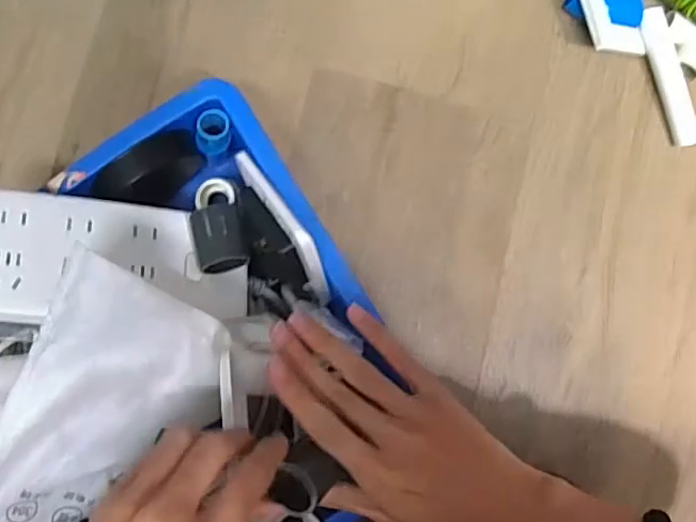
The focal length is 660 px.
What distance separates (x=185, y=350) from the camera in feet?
1.11

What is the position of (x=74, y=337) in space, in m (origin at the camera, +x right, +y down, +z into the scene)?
(-0.148, 0.037, 0.331)

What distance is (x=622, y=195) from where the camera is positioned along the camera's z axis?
0.52m

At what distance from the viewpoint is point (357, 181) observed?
1.616ft

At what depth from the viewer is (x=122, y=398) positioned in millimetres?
336

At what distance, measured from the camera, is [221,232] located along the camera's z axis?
1.263 ft

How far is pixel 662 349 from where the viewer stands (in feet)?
1.72

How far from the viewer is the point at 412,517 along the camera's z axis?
0.34 meters

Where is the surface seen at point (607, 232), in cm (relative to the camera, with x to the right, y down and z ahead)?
(21.5, -2.7, 51.9)

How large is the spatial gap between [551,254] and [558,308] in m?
0.04

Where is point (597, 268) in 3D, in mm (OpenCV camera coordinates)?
(205, 4, 516)

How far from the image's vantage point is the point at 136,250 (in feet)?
1.27

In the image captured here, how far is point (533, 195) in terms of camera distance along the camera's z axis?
51.3 cm
